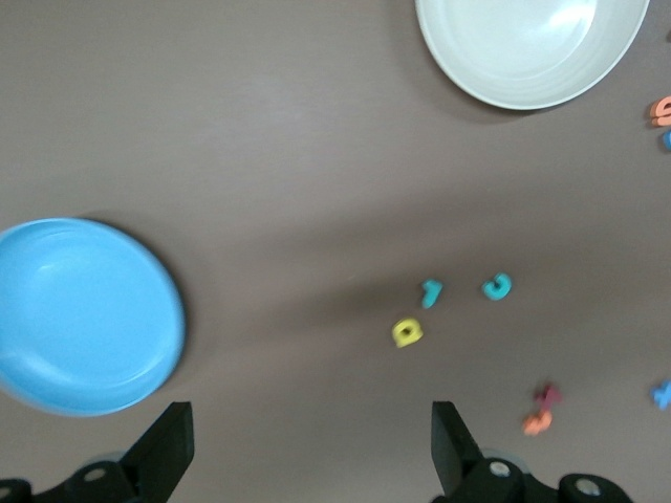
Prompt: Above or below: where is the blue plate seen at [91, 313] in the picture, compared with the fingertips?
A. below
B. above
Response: B.

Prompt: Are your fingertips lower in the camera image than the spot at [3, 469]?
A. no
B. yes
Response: A.

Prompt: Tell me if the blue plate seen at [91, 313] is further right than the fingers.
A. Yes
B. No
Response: B.

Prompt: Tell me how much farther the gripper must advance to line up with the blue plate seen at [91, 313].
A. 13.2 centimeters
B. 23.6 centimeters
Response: B.

